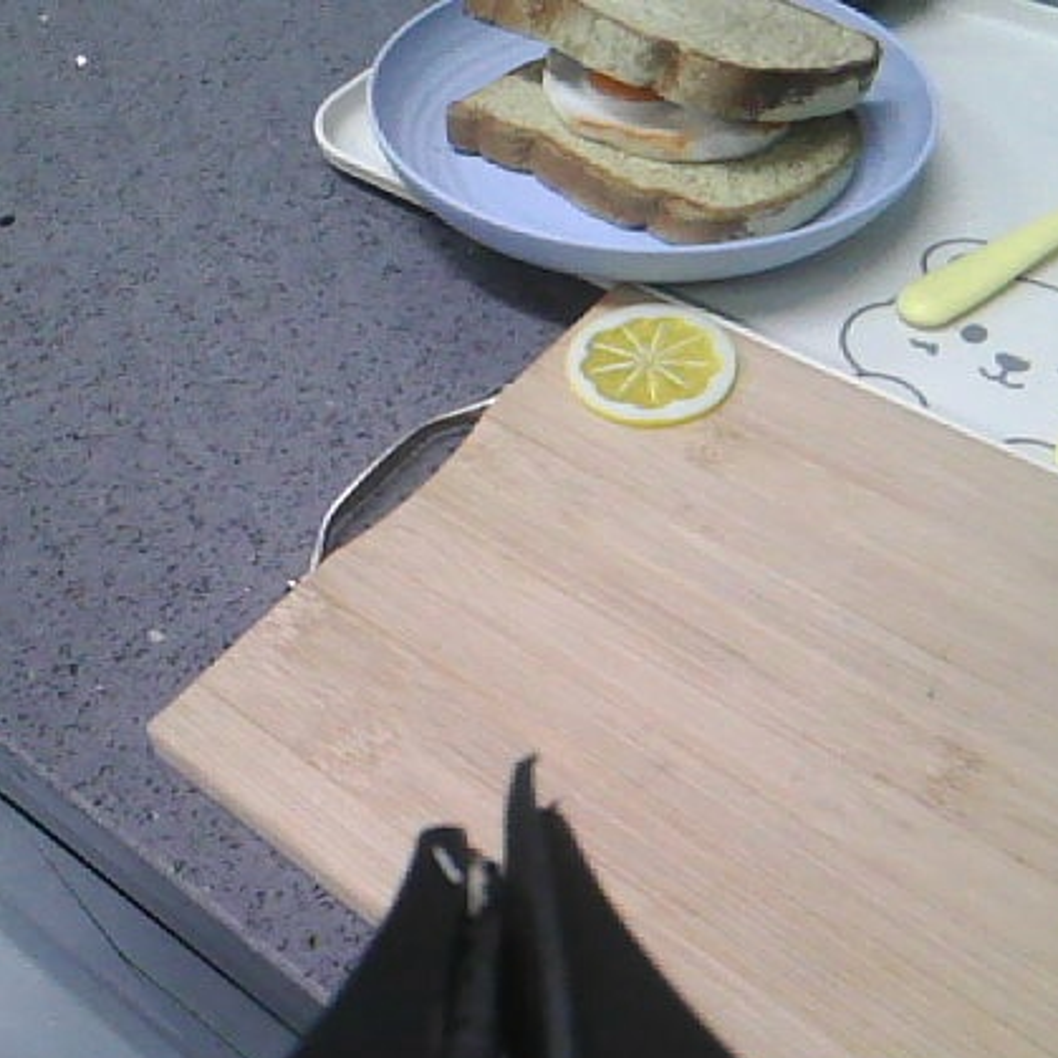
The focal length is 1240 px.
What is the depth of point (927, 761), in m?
0.334
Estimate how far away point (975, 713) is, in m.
0.342
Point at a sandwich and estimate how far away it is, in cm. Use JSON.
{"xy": [693, 119], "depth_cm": 46.6}
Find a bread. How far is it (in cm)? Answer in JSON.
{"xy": [771, 190], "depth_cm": 45.9}
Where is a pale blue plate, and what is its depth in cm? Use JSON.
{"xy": [445, 51], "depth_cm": 54.2}
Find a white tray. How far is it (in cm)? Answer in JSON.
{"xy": [1018, 69], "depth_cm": 55.2}
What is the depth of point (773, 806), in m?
0.328
